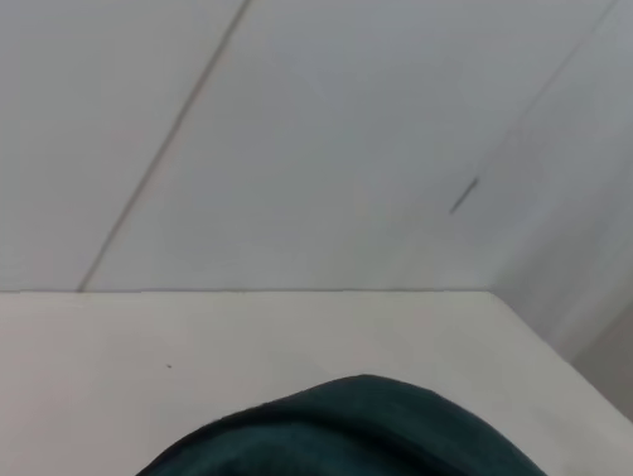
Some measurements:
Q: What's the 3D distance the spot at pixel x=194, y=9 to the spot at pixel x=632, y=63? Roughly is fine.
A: 54 centimetres.
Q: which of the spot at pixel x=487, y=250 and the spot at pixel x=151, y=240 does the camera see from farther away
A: The spot at pixel x=487, y=250.
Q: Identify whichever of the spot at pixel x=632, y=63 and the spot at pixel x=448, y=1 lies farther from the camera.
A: The spot at pixel x=632, y=63.
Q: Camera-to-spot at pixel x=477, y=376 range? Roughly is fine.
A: 77 centimetres.
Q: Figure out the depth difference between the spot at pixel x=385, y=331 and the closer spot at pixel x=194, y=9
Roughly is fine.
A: 33 centimetres.
